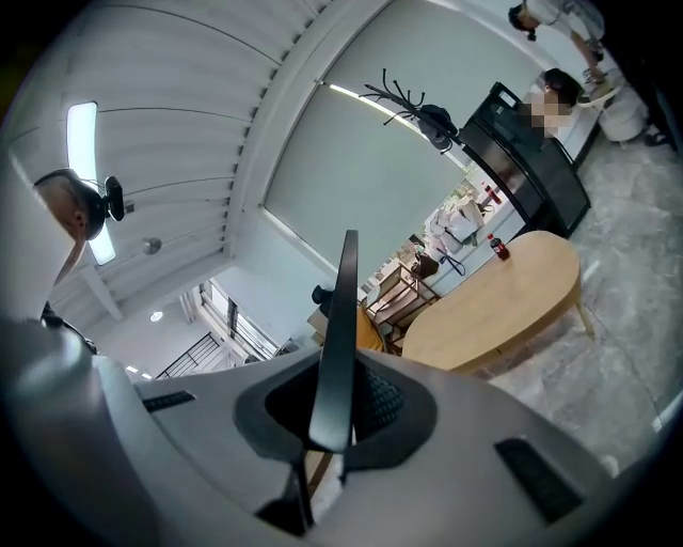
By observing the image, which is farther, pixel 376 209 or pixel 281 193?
pixel 281 193

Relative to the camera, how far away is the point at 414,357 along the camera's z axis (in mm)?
772

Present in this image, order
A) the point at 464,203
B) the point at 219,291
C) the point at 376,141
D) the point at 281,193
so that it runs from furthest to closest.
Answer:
1. the point at 219,291
2. the point at 281,193
3. the point at 376,141
4. the point at 464,203

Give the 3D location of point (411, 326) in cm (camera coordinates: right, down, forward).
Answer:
(47.2, 38.4, 102.6)

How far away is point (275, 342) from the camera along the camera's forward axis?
132.05 inches

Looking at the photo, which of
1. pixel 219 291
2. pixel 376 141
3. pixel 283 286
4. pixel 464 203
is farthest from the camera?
pixel 219 291

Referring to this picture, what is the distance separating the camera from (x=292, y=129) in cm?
148.1

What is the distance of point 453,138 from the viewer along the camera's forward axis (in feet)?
2.359

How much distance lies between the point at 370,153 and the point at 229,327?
21.684 ft

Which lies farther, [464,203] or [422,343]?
[464,203]

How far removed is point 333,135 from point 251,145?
0.968 meters

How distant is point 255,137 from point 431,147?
184.8 cm

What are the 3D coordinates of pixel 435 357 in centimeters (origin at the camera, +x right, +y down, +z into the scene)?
(43.8, 40.8, 64.2)

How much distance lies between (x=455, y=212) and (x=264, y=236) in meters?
2.252

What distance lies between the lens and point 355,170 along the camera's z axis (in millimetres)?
1490

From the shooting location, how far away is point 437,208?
53.34 inches

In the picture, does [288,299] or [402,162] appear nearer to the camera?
[402,162]

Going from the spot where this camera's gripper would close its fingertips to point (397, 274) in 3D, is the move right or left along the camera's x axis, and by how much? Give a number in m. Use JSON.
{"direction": "right", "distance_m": 0.481}

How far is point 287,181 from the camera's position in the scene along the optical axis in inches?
71.75

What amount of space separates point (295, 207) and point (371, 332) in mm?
1711

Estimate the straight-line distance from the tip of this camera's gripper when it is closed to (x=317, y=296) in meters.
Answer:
1.893

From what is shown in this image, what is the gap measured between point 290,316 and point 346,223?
5.931 feet

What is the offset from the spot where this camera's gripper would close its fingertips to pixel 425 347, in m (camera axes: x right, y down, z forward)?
(0.447, 0.358, 0.650)

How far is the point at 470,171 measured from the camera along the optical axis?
1119 millimetres

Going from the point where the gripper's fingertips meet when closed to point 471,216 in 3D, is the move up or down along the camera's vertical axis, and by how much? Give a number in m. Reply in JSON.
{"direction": "up", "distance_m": 0.497}

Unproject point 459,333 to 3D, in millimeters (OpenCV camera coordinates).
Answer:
(537, 292, 620)

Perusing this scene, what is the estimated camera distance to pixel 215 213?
1823mm
